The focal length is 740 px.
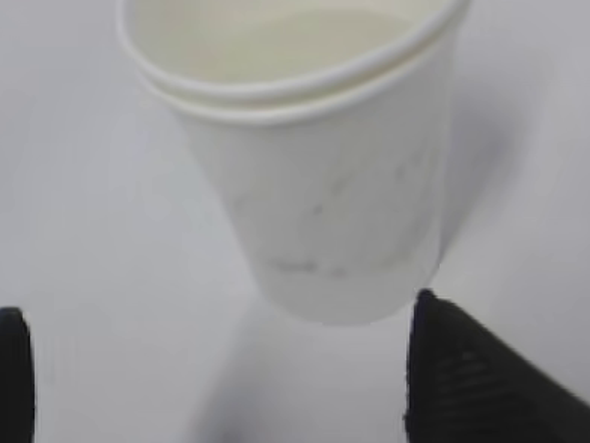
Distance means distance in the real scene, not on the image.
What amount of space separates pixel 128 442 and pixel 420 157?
3.95 inches

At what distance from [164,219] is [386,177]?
0.100 meters

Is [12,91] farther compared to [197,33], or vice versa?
[12,91]

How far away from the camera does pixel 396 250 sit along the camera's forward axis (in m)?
0.180

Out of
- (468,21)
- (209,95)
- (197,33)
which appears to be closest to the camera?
(209,95)

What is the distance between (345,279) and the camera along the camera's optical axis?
0.181 metres

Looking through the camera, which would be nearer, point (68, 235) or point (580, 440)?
point (580, 440)

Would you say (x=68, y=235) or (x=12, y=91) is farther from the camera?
(x=12, y=91)

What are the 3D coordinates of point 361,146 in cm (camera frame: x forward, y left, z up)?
(14.4, -1.3, 1.4)

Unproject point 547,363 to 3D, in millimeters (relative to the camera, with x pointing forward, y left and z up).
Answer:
(182, -59, -33)

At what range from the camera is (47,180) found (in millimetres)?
258

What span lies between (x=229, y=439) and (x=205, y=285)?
48mm

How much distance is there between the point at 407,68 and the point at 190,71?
2.40 inches

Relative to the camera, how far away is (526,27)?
267 millimetres

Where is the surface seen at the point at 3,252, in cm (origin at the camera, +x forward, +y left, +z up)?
(23.7, 9.6, -1.0)

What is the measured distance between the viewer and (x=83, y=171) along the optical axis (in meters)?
0.258

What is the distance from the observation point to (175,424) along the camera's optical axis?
0.186 meters

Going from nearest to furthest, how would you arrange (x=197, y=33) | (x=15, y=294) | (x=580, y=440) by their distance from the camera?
(x=580, y=440), (x=197, y=33), (x=15, y=294)

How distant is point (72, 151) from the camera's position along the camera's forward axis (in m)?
0.267

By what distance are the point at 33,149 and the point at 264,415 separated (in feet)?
0.480

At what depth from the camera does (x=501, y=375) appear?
0.315 feet

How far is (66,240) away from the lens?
0.236 metres

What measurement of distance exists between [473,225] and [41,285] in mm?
130
